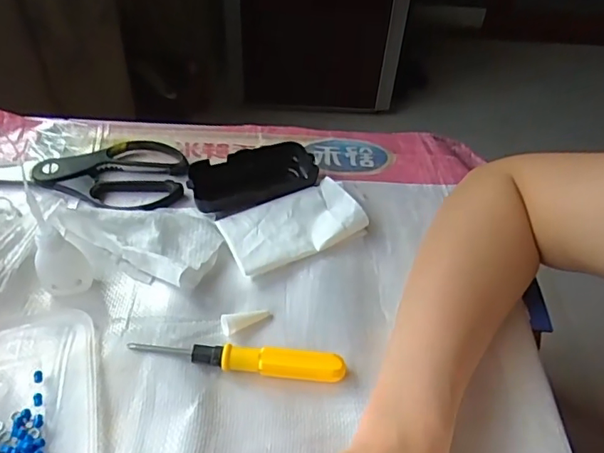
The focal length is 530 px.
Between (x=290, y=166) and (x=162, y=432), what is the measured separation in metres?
0.260

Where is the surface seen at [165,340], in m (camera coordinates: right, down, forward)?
(-0.095, 0.080, 0.372)

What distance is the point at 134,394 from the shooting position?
0.343 m

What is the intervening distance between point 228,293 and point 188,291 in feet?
0.099

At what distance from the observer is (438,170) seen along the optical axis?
0.529m

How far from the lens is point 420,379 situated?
12.66 inches

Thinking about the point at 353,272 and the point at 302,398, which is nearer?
the point at 302,398

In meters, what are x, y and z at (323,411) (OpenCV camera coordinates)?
(0.014, 0.120, 0.347)

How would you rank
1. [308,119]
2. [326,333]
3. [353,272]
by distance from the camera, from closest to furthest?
[326,333] → [353,272] → [308,119]

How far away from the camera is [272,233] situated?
1.428 feet

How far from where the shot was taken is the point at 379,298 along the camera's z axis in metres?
0.416

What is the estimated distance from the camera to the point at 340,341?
38.6 centimetres

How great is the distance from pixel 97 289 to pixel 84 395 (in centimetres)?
8.7

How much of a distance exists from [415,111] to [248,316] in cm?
199.0

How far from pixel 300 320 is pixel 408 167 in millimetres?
215

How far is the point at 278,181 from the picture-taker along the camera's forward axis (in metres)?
0.480

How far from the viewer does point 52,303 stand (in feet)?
1.285

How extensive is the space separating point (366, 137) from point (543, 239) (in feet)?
0.744

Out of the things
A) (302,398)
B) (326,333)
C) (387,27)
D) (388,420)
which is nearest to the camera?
(388,420)

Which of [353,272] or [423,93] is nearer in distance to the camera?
[353,272]

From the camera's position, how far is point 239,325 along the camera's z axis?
379 millimetres

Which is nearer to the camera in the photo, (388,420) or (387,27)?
(388,420)

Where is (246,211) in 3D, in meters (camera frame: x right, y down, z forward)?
(-0.046, -0.012, 0.445)
